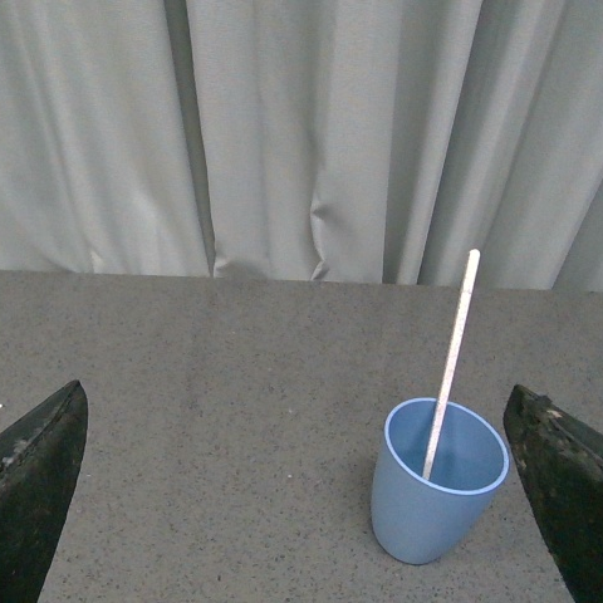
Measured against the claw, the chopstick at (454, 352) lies right.
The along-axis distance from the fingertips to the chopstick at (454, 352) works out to 7 in.
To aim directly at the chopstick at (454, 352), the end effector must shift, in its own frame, down.
